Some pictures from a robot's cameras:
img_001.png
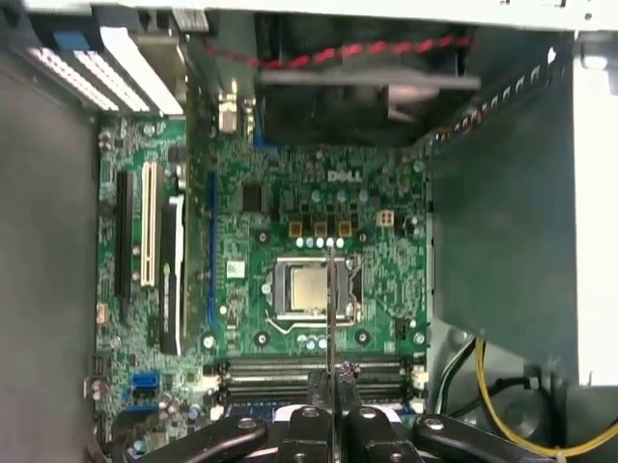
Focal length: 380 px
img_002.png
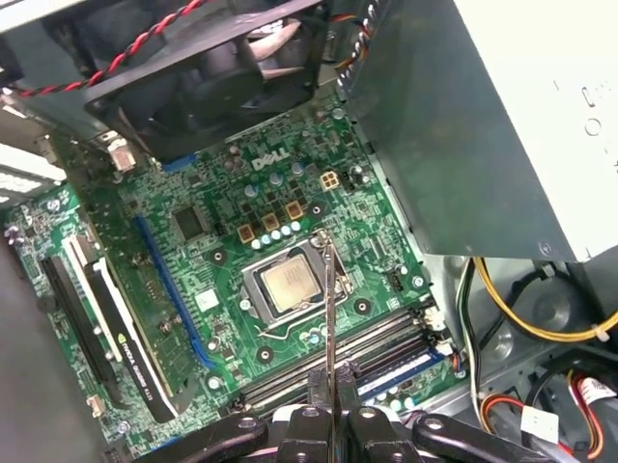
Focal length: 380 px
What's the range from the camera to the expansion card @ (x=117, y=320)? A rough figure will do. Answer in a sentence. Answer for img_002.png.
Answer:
The image puts the expansion card @ (x=117, y=320) at a depth of 19cm.
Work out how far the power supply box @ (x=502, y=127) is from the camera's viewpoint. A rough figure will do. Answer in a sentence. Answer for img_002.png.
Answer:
The power supply box @ (x=502, y=127) is at a depth of 14cm.
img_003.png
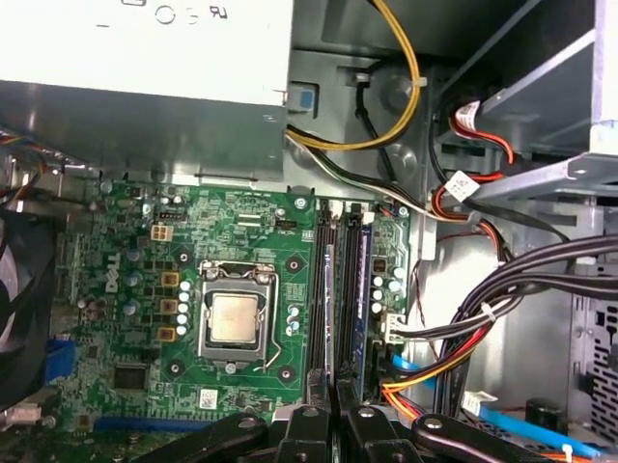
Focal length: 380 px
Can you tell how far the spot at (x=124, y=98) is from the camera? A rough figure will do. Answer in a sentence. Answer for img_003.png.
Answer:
The spot at (x=124, y=98) sits 13cm from the camera.
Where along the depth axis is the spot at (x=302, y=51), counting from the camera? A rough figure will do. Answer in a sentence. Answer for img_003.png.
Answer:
From the lens, the spot at (x=302, y=51) is about 28cm away.
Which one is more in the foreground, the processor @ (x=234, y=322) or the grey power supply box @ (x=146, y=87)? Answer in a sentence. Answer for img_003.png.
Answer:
Comparing the processor @ (x=234, y=322) and the grey power supply box @ (x=146, y=87), the smaller distance from the camera belongs to the grey power supply box.
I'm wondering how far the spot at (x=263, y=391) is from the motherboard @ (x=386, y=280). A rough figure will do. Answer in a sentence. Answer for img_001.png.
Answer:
The Euclidean distance from the motherboard @ (x=386, y=280) to the spot at (x=263, y=391) measures 12cm.
